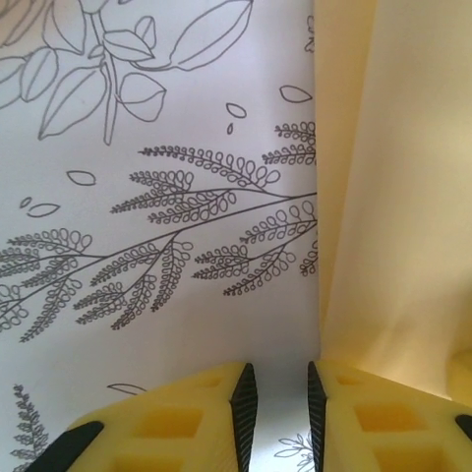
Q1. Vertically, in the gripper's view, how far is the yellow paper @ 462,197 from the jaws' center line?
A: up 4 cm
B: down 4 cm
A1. A

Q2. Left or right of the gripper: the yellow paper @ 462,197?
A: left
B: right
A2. B

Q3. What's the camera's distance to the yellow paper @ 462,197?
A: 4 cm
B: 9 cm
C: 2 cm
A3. B

